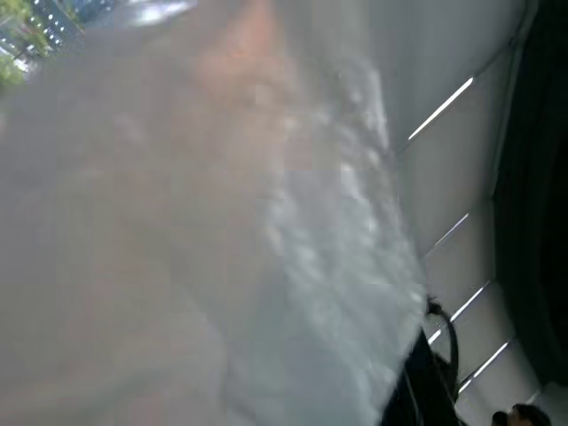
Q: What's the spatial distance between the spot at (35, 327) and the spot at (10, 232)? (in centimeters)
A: 5.0 cm
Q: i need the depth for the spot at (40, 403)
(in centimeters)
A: 14.0 cm
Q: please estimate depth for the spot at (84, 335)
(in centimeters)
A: 15.6 cm
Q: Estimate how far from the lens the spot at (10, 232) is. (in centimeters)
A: 16.7 cm
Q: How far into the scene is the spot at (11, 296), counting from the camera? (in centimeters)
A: 15.4 cm
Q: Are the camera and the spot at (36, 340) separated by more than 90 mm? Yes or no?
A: Yes
